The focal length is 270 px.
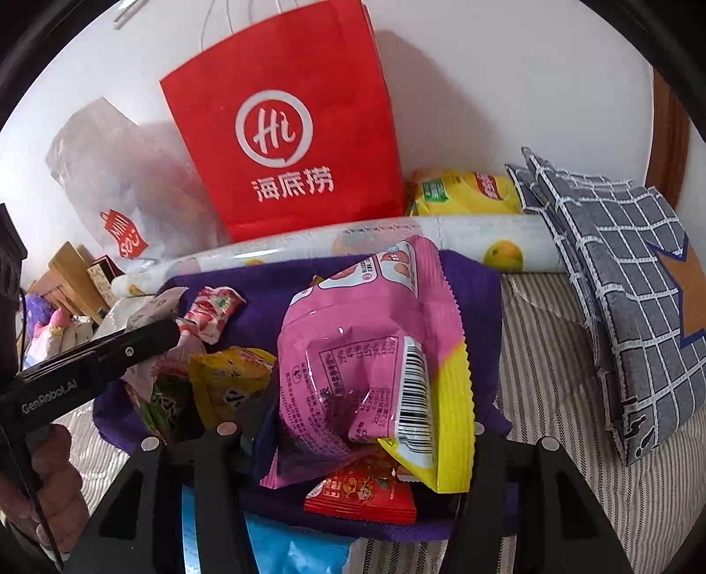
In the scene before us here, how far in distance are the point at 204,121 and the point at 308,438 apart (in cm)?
30.5

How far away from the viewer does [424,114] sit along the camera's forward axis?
0.879 feet

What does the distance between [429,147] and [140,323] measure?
0.36 metres

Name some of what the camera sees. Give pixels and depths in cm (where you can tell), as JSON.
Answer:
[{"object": "grey checked cushion", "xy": [626, 274]}, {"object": "red packet", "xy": [362, 490], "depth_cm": 11.2}, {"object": "yellow bag", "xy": [463, 192], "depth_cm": 26.7}, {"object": "blue pack", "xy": [300, 548]}]

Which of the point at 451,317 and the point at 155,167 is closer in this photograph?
the point at 451,317

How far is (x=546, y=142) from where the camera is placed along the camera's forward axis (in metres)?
0.24

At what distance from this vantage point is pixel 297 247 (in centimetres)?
25.6

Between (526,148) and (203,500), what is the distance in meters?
0.34

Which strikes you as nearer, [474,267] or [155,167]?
[474,267]

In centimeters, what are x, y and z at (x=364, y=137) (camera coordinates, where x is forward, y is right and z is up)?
(21.0, 1.4, 15.2)

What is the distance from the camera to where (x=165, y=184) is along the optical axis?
0.901 ft

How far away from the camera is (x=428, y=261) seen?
0.11m

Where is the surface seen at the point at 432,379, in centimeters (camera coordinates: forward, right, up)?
(7.8, 2.5, -2.2)

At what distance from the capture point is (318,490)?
0.12 m

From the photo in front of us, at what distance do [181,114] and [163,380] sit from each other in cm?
27.2

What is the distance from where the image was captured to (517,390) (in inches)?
6.33

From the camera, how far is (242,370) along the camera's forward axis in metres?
0.17

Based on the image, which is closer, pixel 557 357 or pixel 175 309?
pixel 175 309
